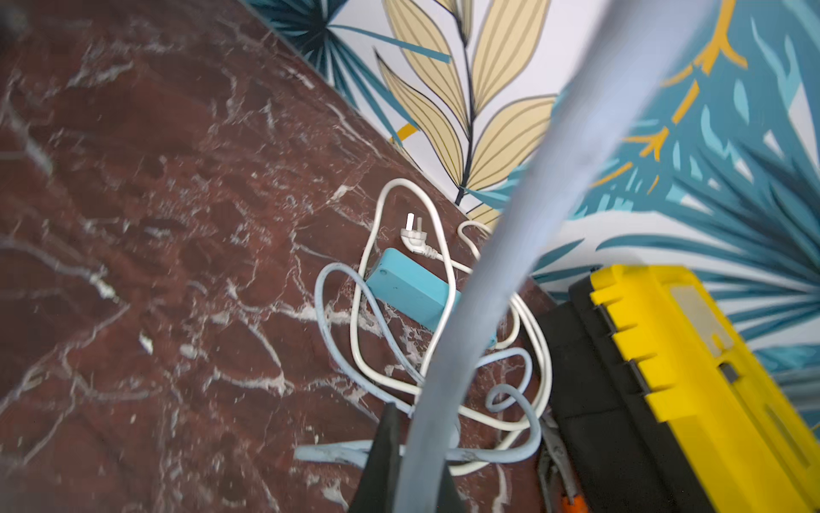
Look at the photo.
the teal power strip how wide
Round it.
6 cm
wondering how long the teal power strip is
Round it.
9 cm
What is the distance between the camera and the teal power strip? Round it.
31 cm
